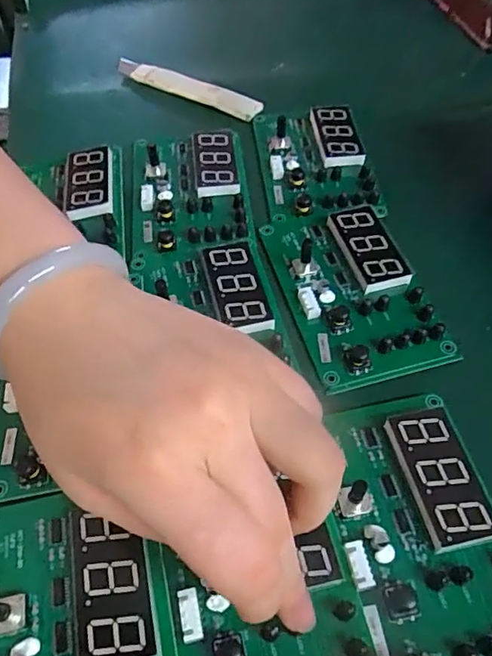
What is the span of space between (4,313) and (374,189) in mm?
254

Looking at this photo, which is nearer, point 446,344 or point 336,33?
point 446,344

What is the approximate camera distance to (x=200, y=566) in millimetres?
140

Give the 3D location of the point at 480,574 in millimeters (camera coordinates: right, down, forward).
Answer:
(96, 101, 210)

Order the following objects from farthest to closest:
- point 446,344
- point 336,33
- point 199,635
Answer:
point 336,33
point 446,344
point 199,635

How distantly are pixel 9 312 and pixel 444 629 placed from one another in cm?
20.2

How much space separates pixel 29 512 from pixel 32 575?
2.6cm

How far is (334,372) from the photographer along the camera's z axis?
270mm

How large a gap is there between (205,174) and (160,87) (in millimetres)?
139

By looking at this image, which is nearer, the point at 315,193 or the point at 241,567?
the point at 241,567

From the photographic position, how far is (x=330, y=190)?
1.150 ft

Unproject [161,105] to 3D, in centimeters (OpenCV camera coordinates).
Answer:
(-6.9, -18.2, 42.6)

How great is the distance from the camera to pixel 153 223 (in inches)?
13.05

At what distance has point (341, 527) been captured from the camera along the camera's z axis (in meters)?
0.222

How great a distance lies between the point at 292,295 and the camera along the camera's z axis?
297 millimetres

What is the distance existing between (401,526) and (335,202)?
206mm

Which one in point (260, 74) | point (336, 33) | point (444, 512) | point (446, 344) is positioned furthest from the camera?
point (336, 33)

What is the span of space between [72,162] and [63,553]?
0.254 m

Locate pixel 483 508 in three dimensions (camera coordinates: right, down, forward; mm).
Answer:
(100, 76, 217)

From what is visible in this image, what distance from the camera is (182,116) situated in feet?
1.386

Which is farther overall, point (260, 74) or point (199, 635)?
point (260, 74)

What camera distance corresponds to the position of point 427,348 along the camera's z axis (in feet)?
0.915

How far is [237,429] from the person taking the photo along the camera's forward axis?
156mm
